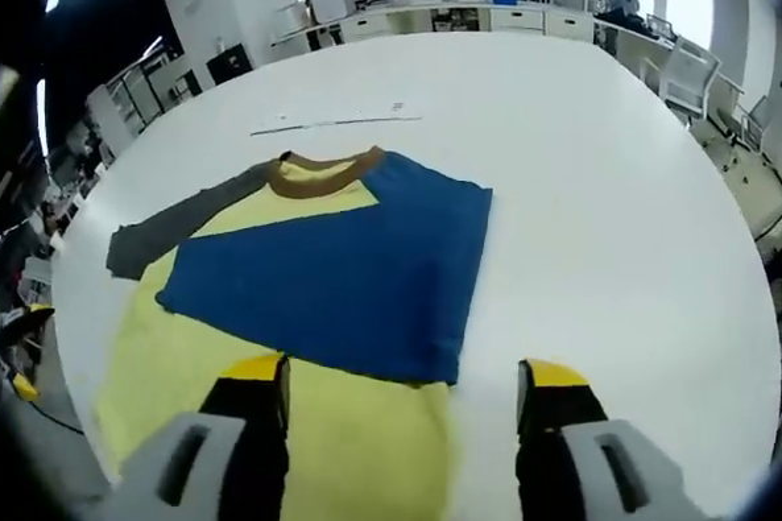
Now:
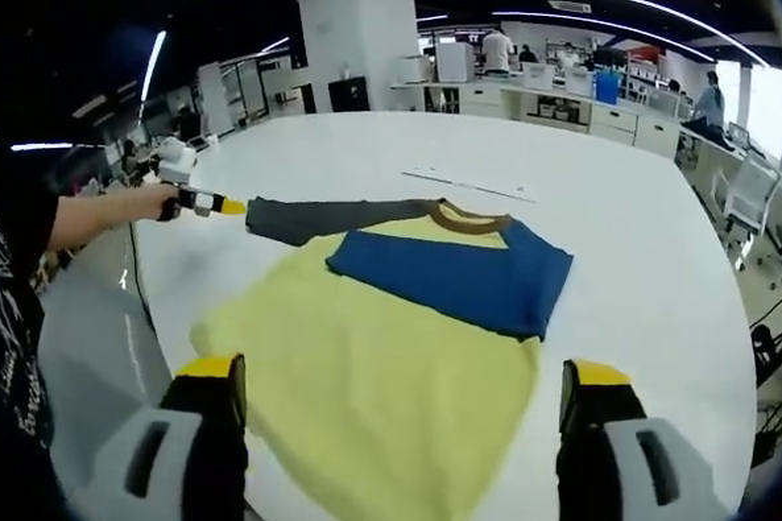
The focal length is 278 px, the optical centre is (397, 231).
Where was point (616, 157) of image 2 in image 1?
[527, 47]
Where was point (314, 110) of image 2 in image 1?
[201, 95]
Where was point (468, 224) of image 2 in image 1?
[318, 181]
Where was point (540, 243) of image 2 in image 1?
[430, 179]
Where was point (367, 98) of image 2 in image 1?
[249, 63]
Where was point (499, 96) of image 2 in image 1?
[385, 22]
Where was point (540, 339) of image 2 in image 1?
[447, 384]
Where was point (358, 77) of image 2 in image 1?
[234, 46]
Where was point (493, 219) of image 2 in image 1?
[353, 161]
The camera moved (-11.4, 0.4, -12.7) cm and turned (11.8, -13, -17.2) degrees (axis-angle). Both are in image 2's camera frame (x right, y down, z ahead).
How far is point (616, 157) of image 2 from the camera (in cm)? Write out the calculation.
Same point in image 1: (527, 47)
Lens distortion: too large to triangulate
Depth ≈ 61.0 cm
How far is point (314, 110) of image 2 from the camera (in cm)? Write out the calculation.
Same point in image 1: (201, 95)
Lens distortion: too large to triangulate
Depth ≈ 320.5 cm
